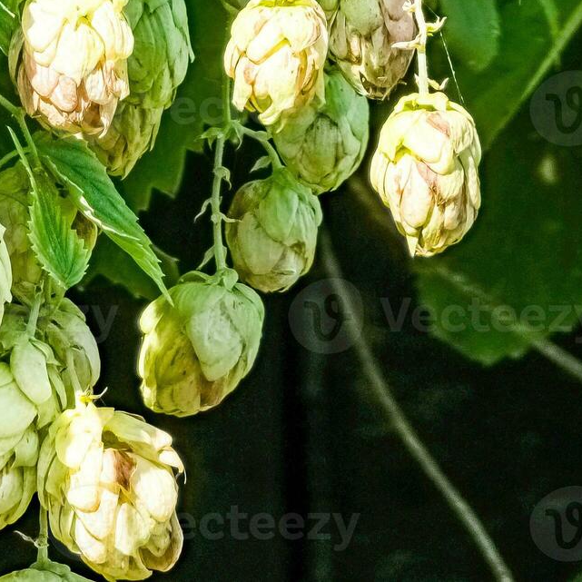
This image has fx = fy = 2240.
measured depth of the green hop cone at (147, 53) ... 416 mm
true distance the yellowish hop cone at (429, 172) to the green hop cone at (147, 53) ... 58 mm
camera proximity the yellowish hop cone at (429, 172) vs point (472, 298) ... the yellowish hop cone at (429, 172)
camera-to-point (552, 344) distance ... 667 mm
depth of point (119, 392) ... 618 mm
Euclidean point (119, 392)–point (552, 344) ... 134 mm
